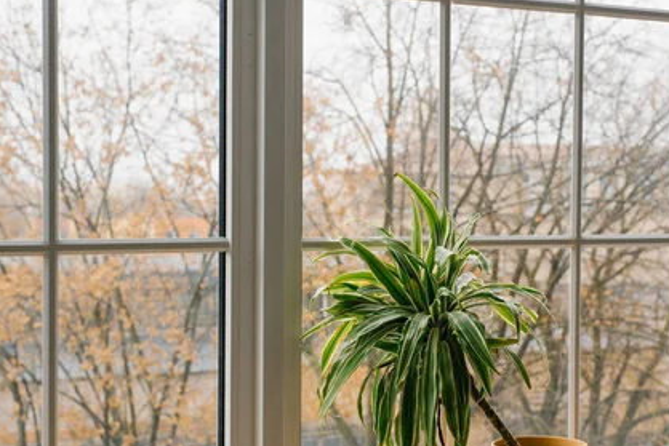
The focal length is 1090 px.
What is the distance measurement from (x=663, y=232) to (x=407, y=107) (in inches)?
27.9

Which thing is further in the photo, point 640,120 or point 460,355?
point 640,120

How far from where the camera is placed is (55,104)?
1.97 meters

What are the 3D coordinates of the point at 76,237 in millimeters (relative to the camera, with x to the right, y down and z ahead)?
(-471, 27, 2005)

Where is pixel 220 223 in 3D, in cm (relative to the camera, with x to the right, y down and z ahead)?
(-22, 0, 211)

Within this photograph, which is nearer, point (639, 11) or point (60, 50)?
point (60, 50)

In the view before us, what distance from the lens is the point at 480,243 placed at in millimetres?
2279

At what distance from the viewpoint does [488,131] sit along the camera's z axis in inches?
91.8

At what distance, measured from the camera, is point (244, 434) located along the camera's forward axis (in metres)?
2.10

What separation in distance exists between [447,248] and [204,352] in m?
0.51

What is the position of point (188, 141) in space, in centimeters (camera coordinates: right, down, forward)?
(-28, -15, 209)

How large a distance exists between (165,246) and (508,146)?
31.0 inches

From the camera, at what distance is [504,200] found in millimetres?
2347

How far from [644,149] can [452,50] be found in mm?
538

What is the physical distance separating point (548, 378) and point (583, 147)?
518mm

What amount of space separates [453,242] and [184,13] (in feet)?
2.19

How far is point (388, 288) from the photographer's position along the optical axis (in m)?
2.05

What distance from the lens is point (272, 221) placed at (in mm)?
2081

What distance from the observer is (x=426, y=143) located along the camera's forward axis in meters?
2.26

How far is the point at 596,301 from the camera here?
7.98 feet
